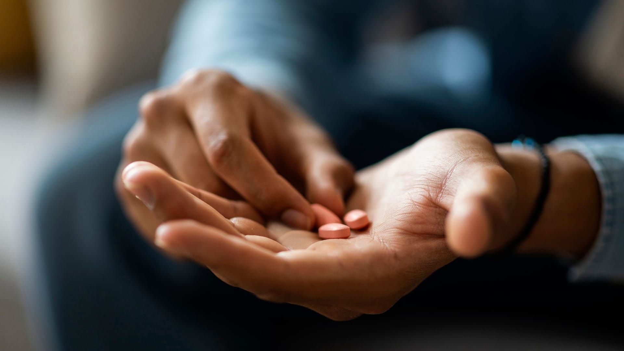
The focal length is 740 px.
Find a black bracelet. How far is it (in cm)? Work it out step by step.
Location: (541, 195)
Endpoints: (512, 253), (539, 144)
Size in pixels = √((539 − 512)² + (253 − 144)²) = 112 px
True size ≈ 5.8 cm
Depth = focal length × true size / size in pixels = 740 × 5.8 / 112 = 38.3 cm
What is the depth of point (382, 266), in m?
0.294
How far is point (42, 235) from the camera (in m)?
0.496
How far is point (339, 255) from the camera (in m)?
0.289
